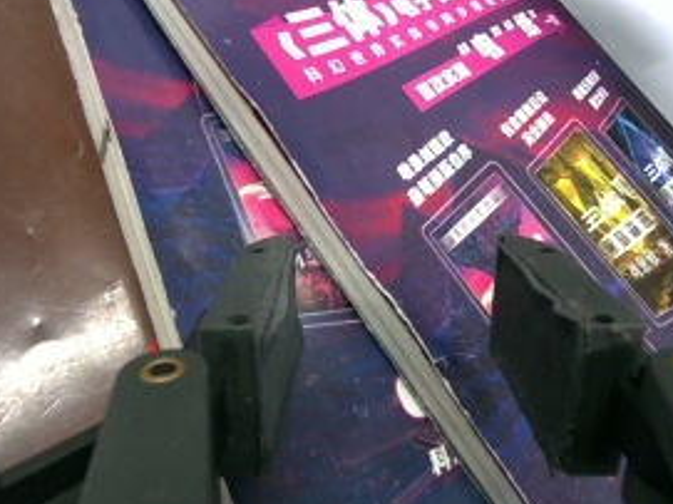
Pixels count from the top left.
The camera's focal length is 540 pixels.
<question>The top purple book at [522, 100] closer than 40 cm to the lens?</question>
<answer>Yes</answer>
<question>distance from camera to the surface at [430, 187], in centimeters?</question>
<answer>Approximately 13.9 cm</answer>
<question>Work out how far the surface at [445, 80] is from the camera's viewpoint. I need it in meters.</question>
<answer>Approximately 0.164 m</answer>
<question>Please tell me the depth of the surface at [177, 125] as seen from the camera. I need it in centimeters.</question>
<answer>Approximately 12.6 cm</answer>
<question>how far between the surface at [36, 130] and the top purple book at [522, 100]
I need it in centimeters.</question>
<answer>Approximately 14.1 cm</answer>
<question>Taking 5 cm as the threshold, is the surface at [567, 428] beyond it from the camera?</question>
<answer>Yes</answer>
